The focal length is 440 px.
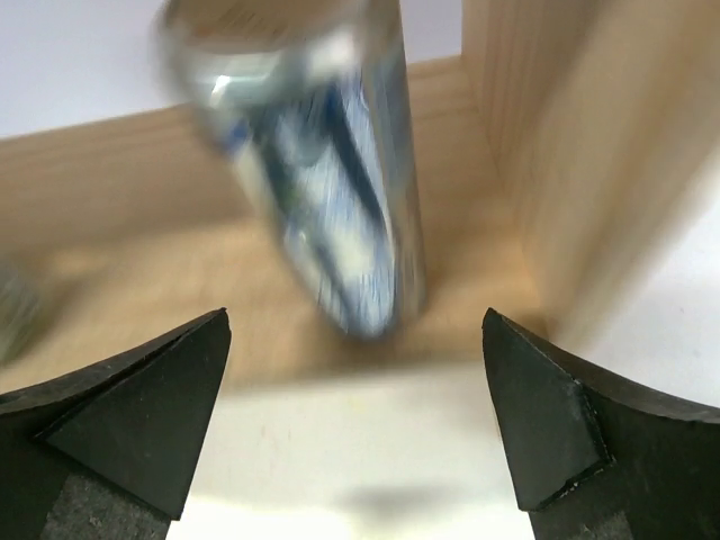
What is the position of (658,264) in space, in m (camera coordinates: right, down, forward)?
(0.270, -0.003, 0.409)

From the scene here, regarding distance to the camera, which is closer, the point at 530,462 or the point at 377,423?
the point at 530,462

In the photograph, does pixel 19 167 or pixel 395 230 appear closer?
pixel 395 230

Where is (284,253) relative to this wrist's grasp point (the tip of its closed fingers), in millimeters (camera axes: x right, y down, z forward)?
(-23, -23, -1)

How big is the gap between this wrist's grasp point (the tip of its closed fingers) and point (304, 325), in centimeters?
5.2

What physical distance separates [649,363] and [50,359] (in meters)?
0.420

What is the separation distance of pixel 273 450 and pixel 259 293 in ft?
0.748

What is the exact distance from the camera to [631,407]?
7.0 centimetres

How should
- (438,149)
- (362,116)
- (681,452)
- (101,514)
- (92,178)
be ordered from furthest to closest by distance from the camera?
(92,178) → (438,149) → (362,116) → (101,514) → (681,452)

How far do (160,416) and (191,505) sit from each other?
0.327 metres

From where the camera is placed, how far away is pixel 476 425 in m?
0.364

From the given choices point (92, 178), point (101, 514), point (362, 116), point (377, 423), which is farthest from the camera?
point (377, 423)

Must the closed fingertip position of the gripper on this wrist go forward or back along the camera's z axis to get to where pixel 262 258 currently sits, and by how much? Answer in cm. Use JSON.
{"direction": "forward", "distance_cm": 6.7}

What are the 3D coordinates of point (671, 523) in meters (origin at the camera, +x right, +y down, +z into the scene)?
(0.041, 0.035, 0.060)

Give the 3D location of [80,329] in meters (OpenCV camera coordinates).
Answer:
(-0.144, 0.030, 0.218)

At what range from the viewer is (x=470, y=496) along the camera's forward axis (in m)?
0.338

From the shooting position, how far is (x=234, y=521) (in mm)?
356

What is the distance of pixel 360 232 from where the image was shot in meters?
0.134

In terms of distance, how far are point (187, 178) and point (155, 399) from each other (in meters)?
0.185

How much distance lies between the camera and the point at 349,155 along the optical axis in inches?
4.34

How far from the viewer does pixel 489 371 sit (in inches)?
5.50

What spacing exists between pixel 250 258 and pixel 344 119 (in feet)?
0.432

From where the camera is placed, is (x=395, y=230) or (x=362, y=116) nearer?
(x=362, y=116)

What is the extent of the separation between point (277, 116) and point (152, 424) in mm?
74

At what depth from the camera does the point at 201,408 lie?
127mm

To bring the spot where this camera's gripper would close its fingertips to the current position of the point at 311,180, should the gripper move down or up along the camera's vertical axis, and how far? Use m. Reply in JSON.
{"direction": "up", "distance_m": 0.041}

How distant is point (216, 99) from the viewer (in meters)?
0.092
